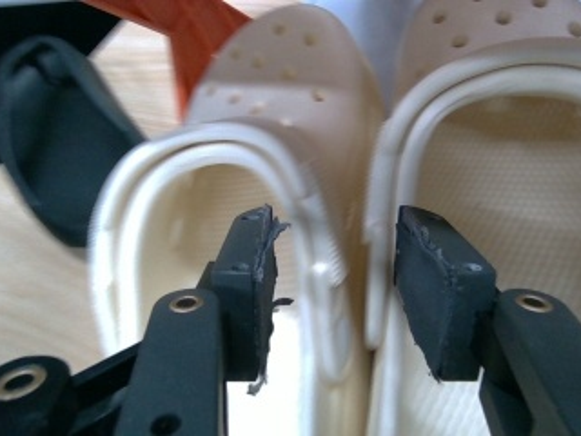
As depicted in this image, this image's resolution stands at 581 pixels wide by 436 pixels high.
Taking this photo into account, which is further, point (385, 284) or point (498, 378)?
point (385, 284)

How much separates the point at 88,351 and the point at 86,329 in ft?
0.05

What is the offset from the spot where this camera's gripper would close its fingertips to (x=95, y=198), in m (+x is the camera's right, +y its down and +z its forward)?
(-0.142, -0.019, 0.153)

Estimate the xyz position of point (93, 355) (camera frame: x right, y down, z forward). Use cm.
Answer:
(-11.4, 7.9, 23.1)

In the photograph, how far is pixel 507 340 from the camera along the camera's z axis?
0.06 m

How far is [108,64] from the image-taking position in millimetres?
408

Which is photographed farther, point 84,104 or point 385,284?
point 84,104

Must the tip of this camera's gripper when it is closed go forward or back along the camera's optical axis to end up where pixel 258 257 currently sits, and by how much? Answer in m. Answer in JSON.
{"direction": "back", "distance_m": 0.032}

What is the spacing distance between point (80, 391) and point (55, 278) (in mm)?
248

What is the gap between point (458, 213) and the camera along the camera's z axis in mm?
149

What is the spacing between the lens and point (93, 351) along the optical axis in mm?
232

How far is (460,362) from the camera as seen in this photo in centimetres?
7.4

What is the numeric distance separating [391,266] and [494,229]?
0.07m

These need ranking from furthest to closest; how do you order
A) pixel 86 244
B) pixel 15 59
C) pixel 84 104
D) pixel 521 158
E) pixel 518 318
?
pixel 15 59, pixel 84 104, pixel 86 244, pixel 521 158, pixel 518 318

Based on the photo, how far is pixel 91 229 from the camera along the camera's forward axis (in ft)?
0.82

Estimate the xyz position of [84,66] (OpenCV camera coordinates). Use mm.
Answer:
(-182, -135, 354)

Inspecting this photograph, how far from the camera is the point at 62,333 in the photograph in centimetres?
24.6

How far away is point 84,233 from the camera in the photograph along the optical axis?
0.825ft

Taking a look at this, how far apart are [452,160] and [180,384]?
0.440 feet

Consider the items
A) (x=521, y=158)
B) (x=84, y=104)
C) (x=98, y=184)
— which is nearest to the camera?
(x=521, y=158)

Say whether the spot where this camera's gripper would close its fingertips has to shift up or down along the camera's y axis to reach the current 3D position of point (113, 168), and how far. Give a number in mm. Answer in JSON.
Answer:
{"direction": "up", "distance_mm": 41}

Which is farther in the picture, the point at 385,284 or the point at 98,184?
the point at 98,184

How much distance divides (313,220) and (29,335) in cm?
24.3

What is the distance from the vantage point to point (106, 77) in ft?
1.30

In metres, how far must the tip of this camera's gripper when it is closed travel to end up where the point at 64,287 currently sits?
0.23

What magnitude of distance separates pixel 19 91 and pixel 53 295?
0.21 meters

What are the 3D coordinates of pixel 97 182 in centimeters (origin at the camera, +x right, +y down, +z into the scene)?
(-13.2, -2.4, 27.5)
